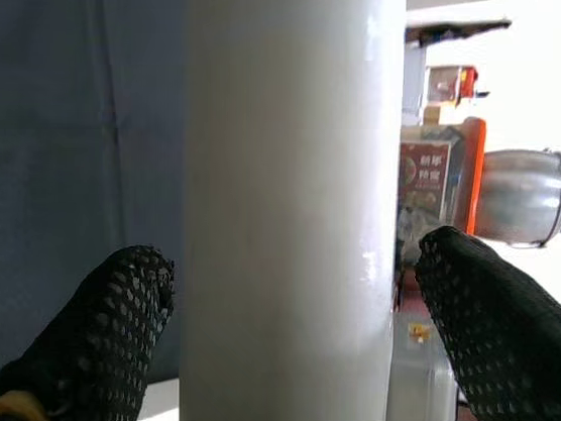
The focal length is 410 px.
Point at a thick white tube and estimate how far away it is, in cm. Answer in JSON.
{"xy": [295, 80], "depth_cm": 6.2}
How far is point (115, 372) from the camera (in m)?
0.068
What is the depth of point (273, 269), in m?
0.064
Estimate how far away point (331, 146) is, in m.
0.063
